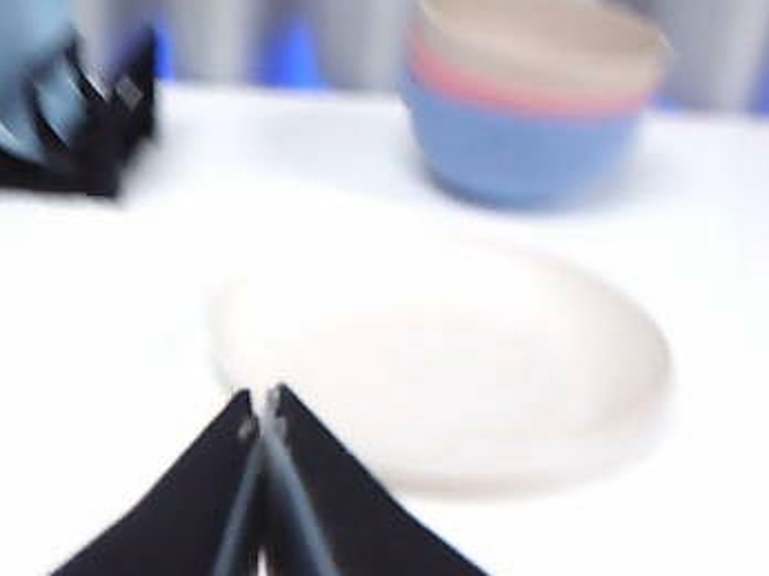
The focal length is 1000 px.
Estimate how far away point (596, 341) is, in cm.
46.2
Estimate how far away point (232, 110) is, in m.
0.763
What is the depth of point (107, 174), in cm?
59.5
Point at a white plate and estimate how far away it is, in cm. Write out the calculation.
Location: (472, 368)
Edges: (221, 366), (670, 366)
Apparent size = 670 - 221 = 449 px
Physical size ≈ 18.8 cm
Distance = focal length · physical size / apparent size = 1000 · 18.8 / 449 = 41.9 cm
